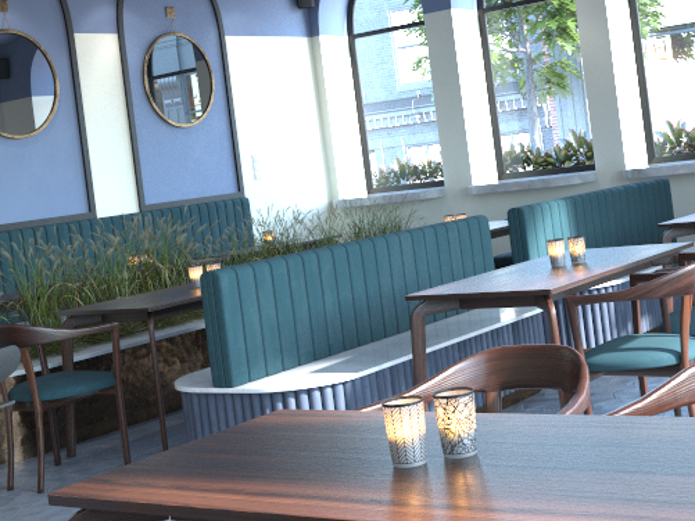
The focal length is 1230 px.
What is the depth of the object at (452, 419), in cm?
230.7
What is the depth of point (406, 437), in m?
2.245
